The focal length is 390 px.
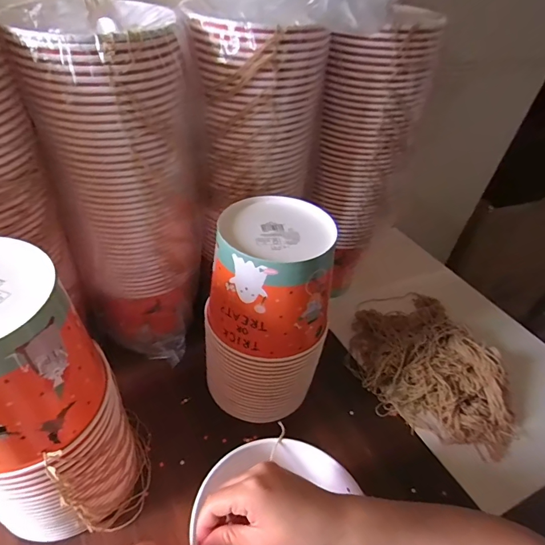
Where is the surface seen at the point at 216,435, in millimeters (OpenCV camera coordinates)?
(-81, 233, 527)

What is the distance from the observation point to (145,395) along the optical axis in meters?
0.56

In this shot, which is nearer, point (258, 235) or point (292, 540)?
point (292, 540)

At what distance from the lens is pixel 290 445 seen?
15.38 inches

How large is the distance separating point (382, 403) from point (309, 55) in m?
0.47

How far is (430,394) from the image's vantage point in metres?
0.60

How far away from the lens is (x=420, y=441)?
1.846 feet

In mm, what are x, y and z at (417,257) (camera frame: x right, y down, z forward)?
(347, -29, 990)

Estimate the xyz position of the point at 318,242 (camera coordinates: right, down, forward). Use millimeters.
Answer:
(47, -29, 433)

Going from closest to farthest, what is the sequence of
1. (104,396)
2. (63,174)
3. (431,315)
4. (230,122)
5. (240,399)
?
1. (104,396)
2. (63,174)
3. (230,122)
4. (240,399)
5. (431,315)

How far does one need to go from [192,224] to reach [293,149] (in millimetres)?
162

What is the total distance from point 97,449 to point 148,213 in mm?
266

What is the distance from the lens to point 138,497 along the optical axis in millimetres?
446

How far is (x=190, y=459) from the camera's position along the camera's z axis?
0.49 meters

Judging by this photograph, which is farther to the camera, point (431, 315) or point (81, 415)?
point (431, 315)

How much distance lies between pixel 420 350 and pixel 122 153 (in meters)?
0.51

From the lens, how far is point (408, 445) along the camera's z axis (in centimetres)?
55.2

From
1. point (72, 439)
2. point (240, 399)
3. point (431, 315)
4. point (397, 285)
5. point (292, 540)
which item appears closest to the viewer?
point (292, 540)

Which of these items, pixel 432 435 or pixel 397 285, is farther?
pixel 397 285

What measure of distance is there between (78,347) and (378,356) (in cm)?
45.6

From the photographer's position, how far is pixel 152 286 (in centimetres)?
54.0

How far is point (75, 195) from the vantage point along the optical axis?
1.417 ft

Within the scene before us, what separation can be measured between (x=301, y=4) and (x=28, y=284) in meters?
0.35
